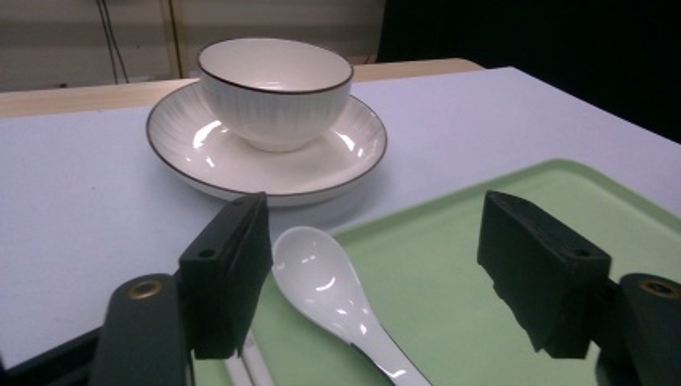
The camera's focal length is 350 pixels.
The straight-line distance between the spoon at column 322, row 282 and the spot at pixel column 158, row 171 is 0.16 metres.
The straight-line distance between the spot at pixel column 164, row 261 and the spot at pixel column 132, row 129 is 0.15 metres.
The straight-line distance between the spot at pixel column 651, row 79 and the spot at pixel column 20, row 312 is 1.03 metres.
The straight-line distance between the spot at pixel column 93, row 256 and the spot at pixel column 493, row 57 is 1.14 metres.
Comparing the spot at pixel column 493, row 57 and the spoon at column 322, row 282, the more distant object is the spot at pixel column 493, row 57.
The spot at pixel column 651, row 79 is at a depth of 0.73 metres.
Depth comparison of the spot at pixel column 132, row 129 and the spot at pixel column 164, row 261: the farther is the spot at pixel column 132, row 129.
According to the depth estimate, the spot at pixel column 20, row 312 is 0.16 metres from the camera.
